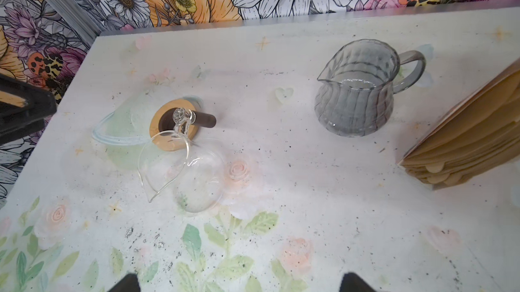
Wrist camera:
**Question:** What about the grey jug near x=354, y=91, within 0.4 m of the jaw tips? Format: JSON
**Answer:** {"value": true}

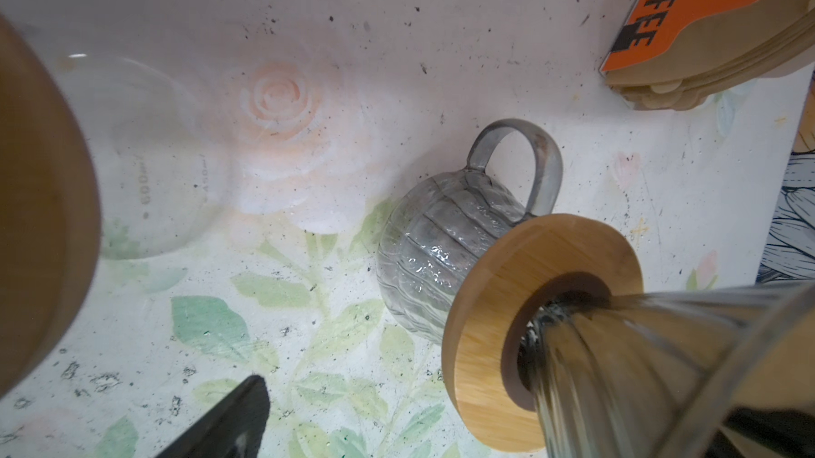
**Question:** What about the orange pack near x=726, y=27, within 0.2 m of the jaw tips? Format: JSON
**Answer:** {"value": false}

